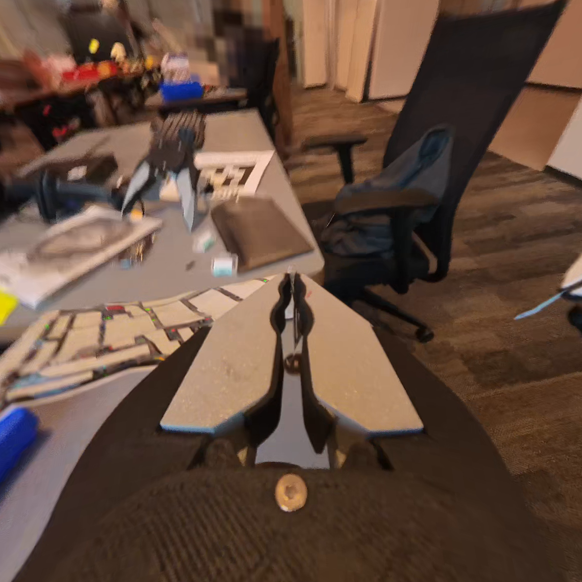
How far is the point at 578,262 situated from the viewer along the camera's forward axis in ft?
0.64

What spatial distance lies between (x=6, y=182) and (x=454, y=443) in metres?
0.93

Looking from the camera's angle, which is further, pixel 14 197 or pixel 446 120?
pixel 446 120

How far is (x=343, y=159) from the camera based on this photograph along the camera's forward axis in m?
1.07

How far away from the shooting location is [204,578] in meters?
0.04

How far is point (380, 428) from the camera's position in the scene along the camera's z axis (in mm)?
63

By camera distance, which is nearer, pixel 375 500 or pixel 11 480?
pixel 375 500

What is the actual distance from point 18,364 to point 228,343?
31.9 centimetres

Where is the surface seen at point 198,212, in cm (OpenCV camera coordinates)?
(-16.8, -14.0, 50.8)

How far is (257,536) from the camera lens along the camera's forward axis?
43mm

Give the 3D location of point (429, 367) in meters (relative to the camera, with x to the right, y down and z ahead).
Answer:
(0.552, 0.308, 1.067)

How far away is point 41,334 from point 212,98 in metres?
2.29

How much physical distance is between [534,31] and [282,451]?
87.3 cm

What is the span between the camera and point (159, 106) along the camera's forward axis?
6.484 ft

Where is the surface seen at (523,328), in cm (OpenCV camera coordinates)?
(100.7, 16.8, 116.3)

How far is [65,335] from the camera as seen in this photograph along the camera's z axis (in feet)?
1.00

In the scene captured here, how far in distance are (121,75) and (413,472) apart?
629.4 cm

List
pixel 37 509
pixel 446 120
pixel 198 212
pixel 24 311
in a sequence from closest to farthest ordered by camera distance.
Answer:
pixel 37 509 → pixel 24 311 → pixel 198 212 → pixel 446 120

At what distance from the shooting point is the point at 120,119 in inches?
188.18

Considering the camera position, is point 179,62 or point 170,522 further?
point 179,62

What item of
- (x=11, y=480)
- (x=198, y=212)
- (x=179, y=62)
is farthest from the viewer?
(x=179, y=62)

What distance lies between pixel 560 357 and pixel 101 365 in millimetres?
1477

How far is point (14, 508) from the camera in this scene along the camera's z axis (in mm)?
254
